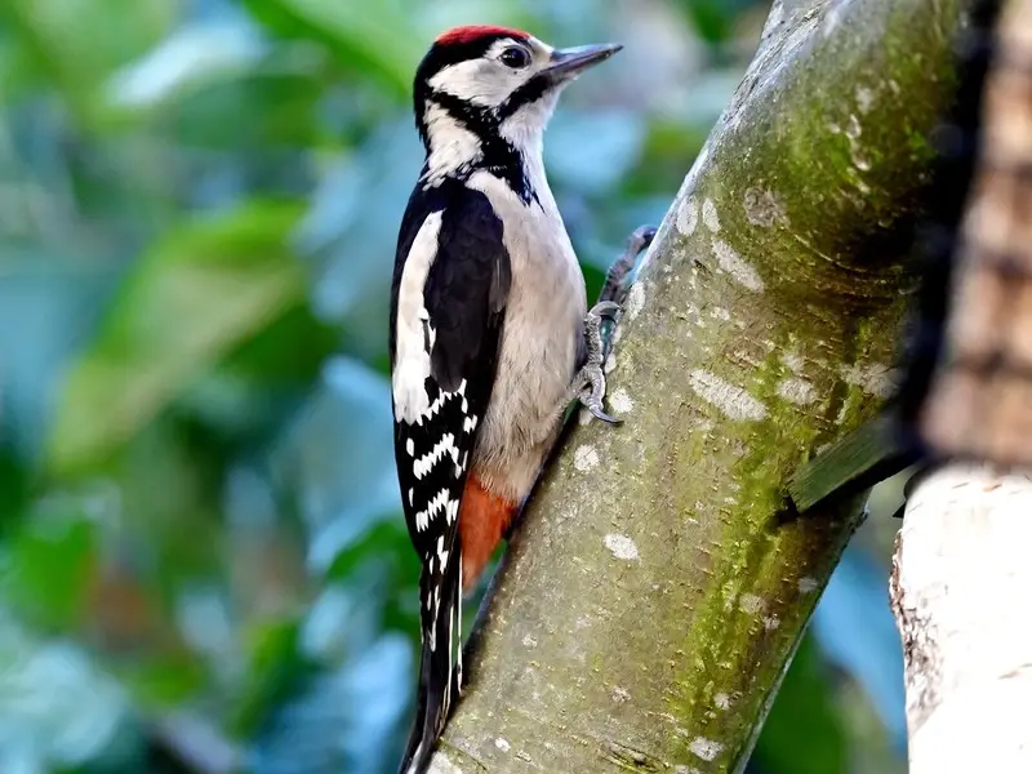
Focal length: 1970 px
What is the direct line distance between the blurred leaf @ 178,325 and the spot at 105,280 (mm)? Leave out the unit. 167
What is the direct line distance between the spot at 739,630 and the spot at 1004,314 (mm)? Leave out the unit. 195
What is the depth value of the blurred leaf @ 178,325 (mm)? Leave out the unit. 1007
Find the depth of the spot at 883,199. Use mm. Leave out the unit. 610
